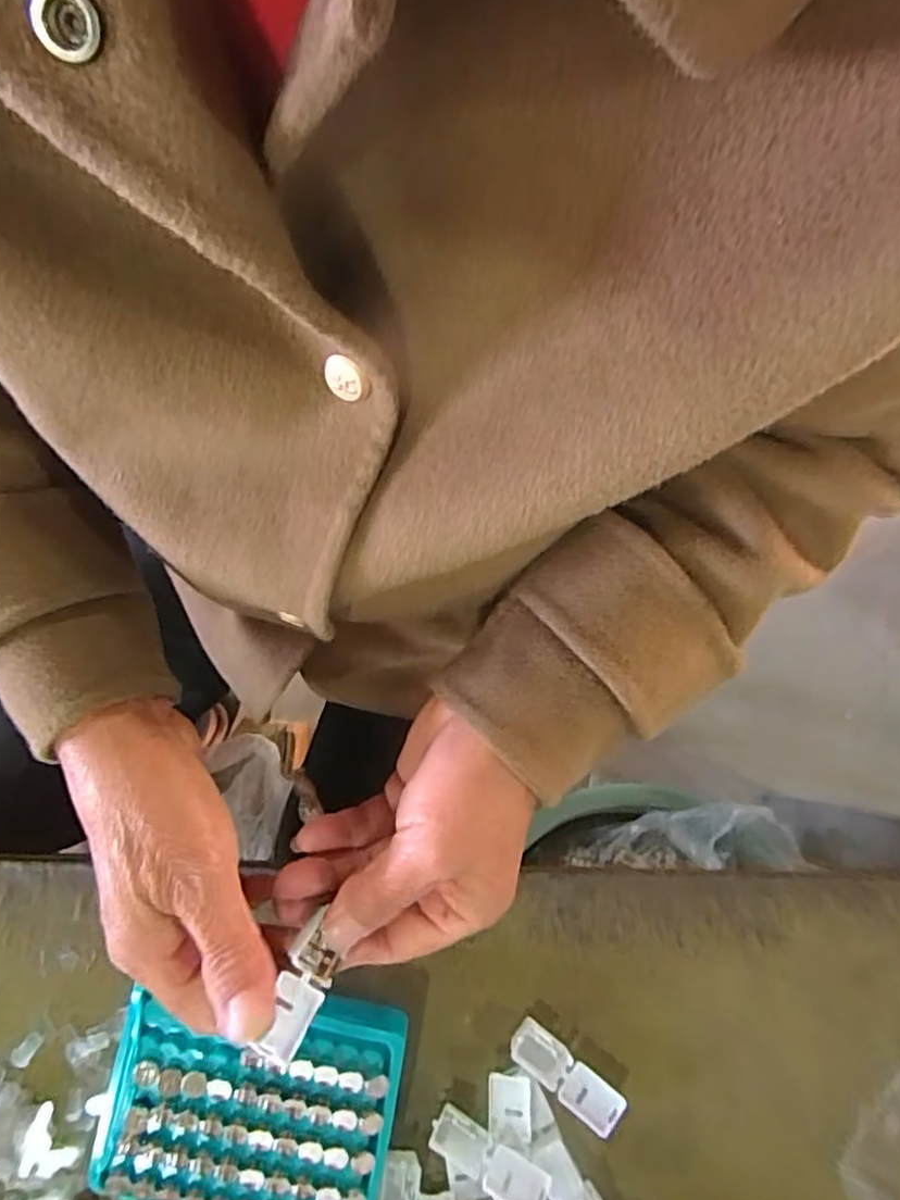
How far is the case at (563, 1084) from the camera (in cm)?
31.5
